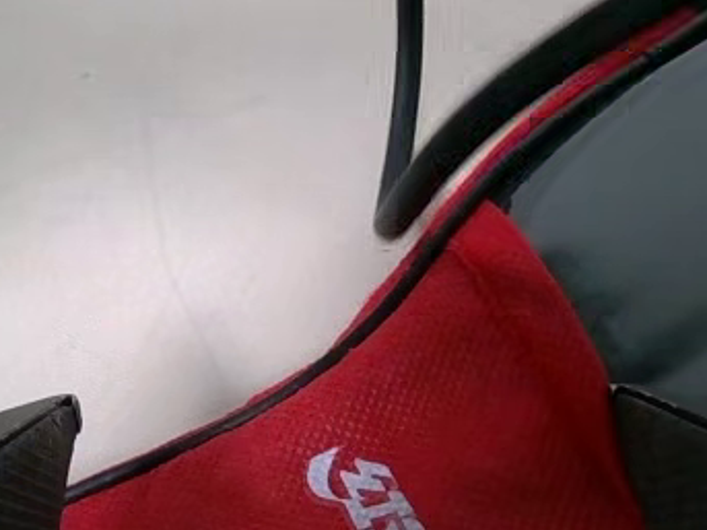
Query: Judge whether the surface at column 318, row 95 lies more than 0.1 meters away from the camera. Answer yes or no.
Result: yes
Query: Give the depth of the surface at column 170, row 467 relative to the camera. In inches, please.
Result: Estimated at 4.4 inches.
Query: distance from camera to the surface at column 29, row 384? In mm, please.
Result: I'd estimate 142 millimeters.
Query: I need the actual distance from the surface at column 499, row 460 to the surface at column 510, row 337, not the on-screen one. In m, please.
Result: Estimated: 0.020 meters.
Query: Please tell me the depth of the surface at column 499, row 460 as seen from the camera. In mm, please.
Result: Roughly 101 millimeters from the viewpoint.
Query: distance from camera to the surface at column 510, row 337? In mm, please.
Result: About 115 millimeters from the camera.
